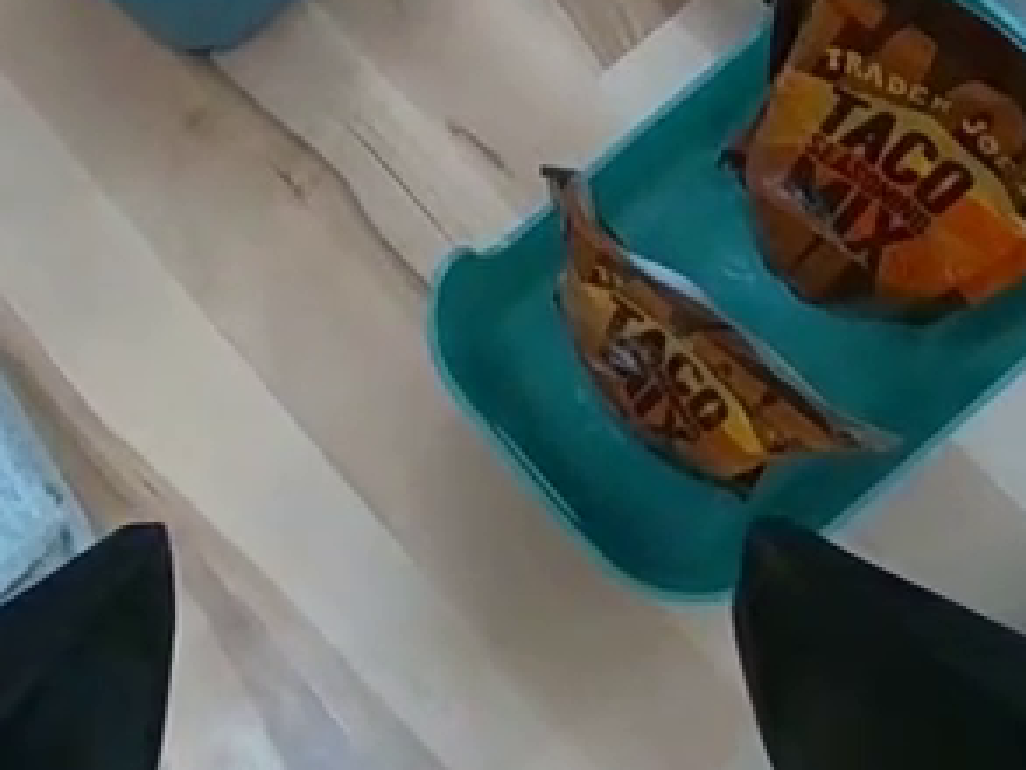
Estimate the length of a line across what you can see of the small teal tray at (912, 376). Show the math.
Physical size ≈ 10.8 cm
Edges: (655, 114), (919, 458)
Apparent size = √((919 − 655)² + (458 − 114)²) = 434 px
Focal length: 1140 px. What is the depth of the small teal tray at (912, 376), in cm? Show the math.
Depth = focal length × physical size / apparent size = 1140 × 10.8 / 434 = 28.4 cm
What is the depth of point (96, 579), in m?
0.091
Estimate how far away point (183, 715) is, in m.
0.319
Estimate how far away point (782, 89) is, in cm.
25.1
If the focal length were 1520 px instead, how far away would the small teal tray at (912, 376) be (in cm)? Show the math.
Depth = focal length × physical size / apparent size = 1520 × 10.8 / 434 = 37.8 cm
